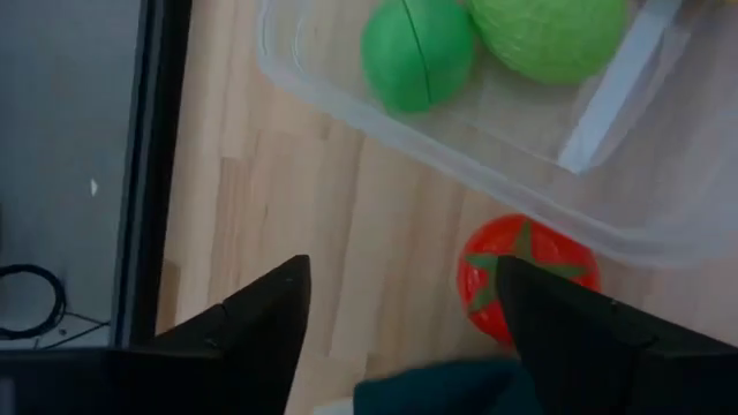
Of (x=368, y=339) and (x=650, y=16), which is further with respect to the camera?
(x=368, y=339)

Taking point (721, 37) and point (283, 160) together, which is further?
point (283, 160)

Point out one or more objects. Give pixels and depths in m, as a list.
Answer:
- tupperware [646,197]: 0.155 m
- red tomato [556,251]: 0.127 m

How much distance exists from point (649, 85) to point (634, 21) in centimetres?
2.7

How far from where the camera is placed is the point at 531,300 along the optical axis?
0.09m

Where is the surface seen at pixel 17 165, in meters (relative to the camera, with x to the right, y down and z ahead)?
(-0.263, -0.034, 0.275)

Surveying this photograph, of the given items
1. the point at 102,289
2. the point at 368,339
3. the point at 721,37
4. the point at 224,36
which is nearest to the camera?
the point at 721,37

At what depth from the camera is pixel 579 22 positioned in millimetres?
122

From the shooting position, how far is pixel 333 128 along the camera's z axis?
0.668 ft

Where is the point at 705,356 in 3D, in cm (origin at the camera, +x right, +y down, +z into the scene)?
(4.2, 1.8, 4.7)

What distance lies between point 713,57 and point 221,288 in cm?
26.8

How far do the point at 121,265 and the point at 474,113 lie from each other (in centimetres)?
23.6

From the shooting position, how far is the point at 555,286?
0.266ft

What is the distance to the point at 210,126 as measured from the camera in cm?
23.1

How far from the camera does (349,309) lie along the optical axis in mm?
204

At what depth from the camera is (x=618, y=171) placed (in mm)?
158

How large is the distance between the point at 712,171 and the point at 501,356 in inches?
4.62

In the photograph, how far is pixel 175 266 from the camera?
24.6 cm
